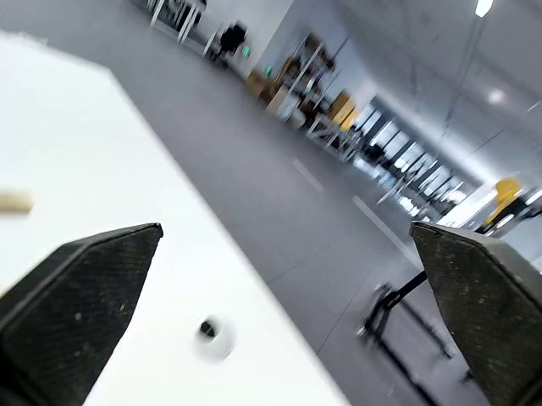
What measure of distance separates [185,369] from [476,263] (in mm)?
294

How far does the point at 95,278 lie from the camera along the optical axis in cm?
6.4

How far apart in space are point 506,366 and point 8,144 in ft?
1.682

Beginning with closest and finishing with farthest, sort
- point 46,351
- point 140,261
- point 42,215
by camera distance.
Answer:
1. point 46,351
2. point 140,261
3. point 42,215

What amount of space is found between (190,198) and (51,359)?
46.0cm

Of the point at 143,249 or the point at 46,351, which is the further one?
the point at 143,249

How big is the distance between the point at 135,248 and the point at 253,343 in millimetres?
309

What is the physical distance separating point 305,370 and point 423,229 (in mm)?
348

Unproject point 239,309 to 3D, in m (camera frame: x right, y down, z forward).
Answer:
(-0.057, 0.135, 0.368)

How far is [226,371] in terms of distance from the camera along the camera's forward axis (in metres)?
0.296

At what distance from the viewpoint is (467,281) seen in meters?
0.069

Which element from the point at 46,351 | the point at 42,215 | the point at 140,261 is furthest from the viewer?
the point at 42,215

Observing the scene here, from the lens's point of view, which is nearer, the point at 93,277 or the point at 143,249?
the point at 93,277

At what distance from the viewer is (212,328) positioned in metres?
0.322

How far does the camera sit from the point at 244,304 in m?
0.381

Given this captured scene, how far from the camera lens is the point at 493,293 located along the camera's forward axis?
61 millimetres

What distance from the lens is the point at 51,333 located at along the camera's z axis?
0.053 meters

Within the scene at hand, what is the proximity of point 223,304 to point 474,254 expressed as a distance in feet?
1.108

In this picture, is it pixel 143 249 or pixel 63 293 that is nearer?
pixel 63 293

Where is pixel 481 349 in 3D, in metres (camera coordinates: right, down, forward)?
(0.051, 0.034, 0.064)

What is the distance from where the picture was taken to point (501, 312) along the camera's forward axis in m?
0.059

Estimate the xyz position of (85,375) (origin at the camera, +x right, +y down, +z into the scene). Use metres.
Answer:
(-0.049, 0.040, 0.064)

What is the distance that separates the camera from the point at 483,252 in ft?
0.210
